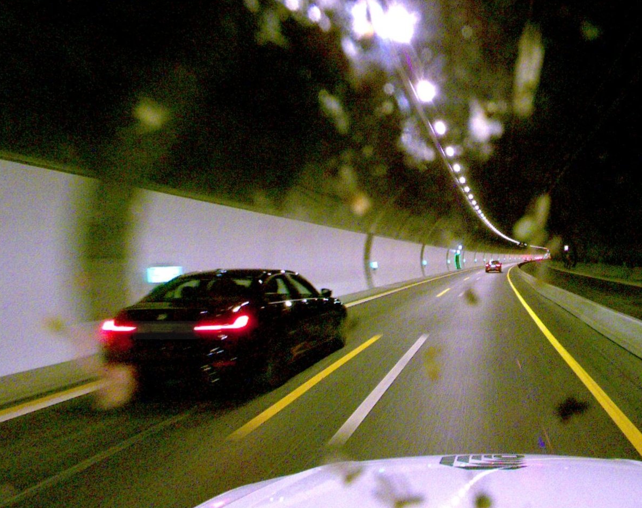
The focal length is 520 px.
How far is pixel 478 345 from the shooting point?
874 cm

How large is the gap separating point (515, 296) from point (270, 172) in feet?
36.1

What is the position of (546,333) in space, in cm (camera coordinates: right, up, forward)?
(452, -160, 973)

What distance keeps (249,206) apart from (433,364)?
31.5 ft

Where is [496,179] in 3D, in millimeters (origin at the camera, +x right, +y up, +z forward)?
(14428, 6102, 40919)

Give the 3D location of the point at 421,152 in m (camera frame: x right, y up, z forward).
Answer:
(4.96, 4.91, 25.28)

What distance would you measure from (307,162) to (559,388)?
42.5 ft

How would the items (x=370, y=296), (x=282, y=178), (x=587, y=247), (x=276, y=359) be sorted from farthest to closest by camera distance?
(x=587, y=247), (x=370, y=296), (x=282, y=178), (x=276, y=359)

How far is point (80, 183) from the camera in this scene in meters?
10.3

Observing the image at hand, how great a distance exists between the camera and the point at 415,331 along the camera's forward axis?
11277mm

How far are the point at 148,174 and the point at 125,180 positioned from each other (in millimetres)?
520

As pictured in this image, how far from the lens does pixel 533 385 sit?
5.80 metres

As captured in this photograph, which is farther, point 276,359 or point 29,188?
point 29,188

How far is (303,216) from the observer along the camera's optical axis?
1976cm

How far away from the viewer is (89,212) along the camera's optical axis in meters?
10.7

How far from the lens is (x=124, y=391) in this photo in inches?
200

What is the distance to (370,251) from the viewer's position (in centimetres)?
3059

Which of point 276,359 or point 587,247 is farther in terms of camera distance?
point 587,247

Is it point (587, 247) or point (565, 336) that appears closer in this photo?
point (565, 336)

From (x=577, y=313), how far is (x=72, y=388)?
1088cm

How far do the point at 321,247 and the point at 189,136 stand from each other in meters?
11.1

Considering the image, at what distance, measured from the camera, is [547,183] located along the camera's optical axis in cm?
3923

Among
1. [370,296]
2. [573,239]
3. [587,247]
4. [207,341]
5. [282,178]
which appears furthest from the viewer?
[573,239]
